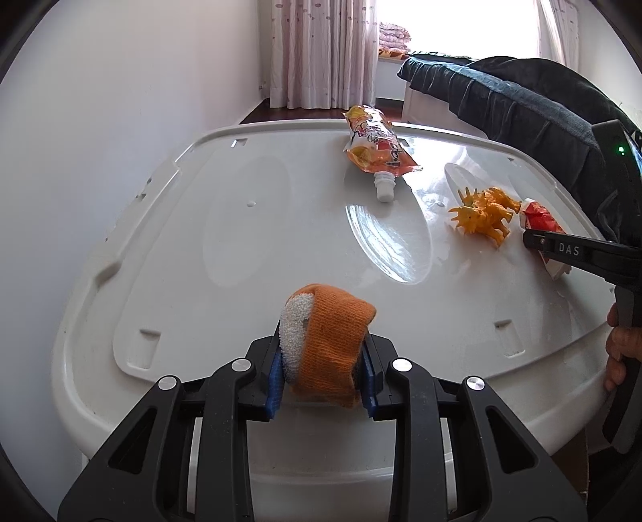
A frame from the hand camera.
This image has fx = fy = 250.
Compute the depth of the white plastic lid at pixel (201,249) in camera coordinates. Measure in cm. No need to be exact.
Approximately 17 cm.
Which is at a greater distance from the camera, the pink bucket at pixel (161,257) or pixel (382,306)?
Pink bucket not visible.
